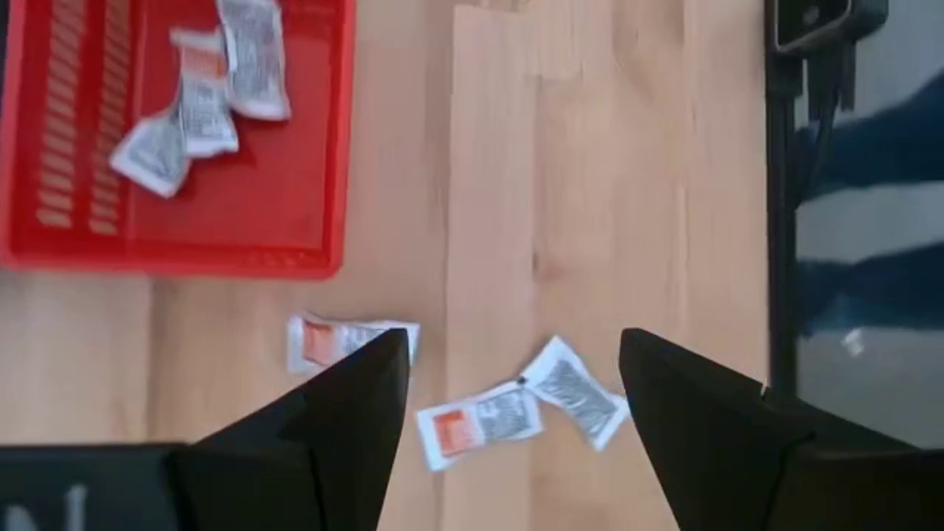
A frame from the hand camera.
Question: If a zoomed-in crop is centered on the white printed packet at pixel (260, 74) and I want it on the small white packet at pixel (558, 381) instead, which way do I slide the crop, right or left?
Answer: right

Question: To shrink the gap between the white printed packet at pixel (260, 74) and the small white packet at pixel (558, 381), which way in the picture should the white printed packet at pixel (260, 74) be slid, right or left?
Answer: right

